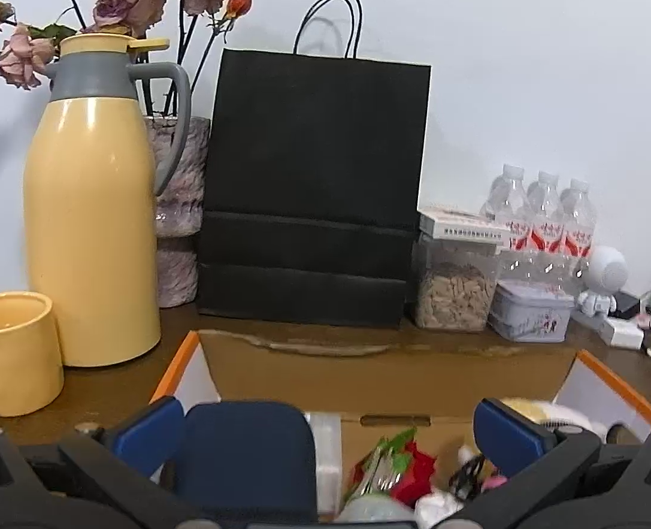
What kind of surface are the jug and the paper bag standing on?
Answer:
They're standing on a brown tabletop against a pale wall.
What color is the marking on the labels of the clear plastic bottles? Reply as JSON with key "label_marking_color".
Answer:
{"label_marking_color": "red"}
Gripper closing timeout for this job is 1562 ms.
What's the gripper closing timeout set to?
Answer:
1562 ms
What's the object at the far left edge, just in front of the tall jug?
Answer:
It's a yellow mug.
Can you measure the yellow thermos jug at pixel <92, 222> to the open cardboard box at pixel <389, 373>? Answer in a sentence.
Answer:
That's roughly 280 millimetres.
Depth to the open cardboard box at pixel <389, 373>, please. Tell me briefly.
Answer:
Around 332 millimetres.
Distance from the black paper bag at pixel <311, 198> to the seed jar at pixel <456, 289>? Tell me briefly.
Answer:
Just about 208 millimetres.
